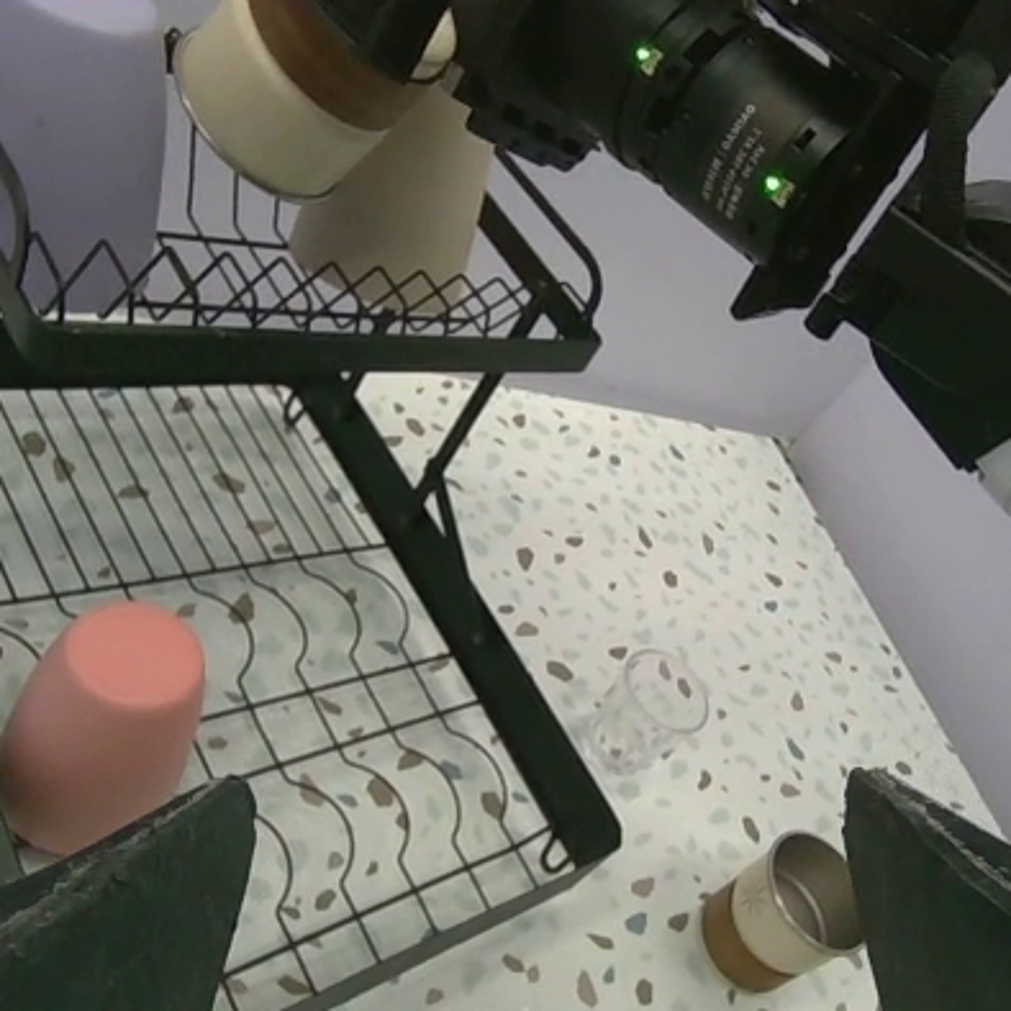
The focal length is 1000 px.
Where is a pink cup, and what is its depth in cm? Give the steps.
Pixel: (109, 712)
Edge pixels: (21, 692), (182, 765)
Size in pixels = sqrt((182 - 21)**2 + (765 - 692)**2) = 177 px
True size ~ 6.8 cm
Distance from the camera = focal length * true size / size in pixels = 1000 * 6.8 / 177 = 38.4 cm
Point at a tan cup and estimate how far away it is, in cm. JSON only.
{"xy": [278, 96], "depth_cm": 35.9}
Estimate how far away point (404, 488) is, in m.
0.639
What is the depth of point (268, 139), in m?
0.373
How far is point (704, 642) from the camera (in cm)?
81.0
